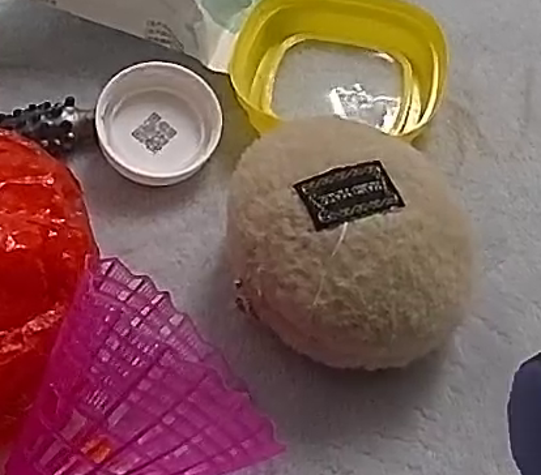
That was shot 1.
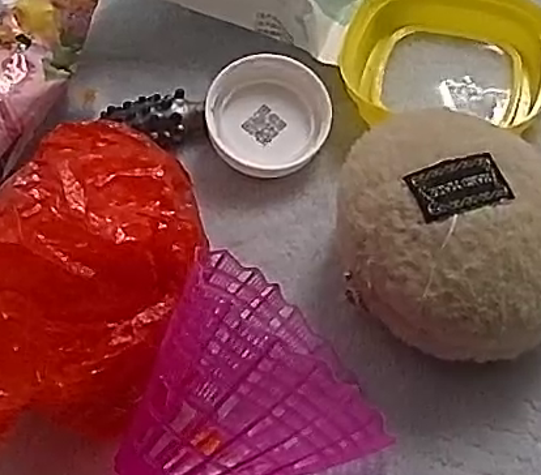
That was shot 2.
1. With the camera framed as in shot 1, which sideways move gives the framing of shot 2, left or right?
left
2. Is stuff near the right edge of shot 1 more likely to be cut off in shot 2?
yes
